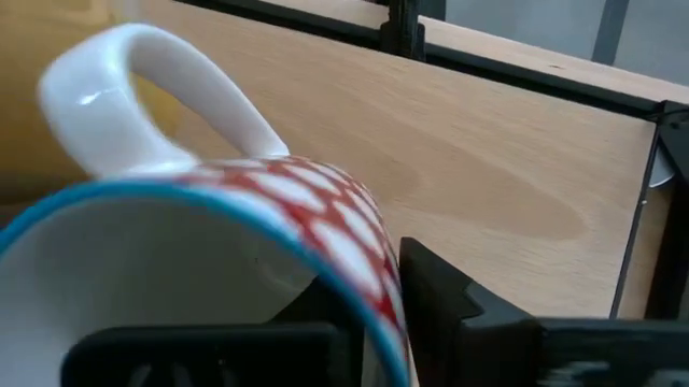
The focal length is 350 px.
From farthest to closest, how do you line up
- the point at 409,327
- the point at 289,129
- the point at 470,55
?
1. the point at 470,55
2. the point at 289,129
3. the point at 409,327

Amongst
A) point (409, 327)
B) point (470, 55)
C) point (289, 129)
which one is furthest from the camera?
point (470, 55)

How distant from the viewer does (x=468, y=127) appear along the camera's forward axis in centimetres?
17.5

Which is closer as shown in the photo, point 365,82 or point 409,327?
point 409,327

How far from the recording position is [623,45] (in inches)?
42.71

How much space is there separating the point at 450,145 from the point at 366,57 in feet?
0.199

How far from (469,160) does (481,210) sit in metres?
0.026

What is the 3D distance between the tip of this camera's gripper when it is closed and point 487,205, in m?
0.089

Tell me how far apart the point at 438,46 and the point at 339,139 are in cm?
8.3

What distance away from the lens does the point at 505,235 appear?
176 mm

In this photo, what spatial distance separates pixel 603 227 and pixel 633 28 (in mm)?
1297

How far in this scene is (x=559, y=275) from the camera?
0.579ft

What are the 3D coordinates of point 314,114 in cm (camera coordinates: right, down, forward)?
(-1.8, -4.0, 17.2)

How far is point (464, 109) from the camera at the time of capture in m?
0.175

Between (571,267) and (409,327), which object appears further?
(571,267)

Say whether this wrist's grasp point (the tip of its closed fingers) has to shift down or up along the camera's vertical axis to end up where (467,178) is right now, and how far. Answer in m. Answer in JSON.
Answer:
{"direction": "up", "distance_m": 0.027}

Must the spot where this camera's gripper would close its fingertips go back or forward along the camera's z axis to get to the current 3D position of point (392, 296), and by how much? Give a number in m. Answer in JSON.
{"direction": "back", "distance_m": 0.033}

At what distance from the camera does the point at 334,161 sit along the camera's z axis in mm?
173

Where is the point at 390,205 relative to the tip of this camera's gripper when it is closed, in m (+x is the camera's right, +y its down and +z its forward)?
(0.009, -0.013, 0.064)

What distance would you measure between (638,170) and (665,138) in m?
0.037

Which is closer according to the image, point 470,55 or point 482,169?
point 482,169

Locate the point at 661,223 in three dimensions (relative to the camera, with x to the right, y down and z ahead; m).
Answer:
(0.194, 0.017, 0.215)

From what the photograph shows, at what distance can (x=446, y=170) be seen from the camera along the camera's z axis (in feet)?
0.572

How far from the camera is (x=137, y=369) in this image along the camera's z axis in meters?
0.036

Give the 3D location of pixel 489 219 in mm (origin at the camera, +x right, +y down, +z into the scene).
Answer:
(69, 12, 175)

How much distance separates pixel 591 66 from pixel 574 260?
5.03 inches

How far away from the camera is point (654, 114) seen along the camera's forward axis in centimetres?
19.5
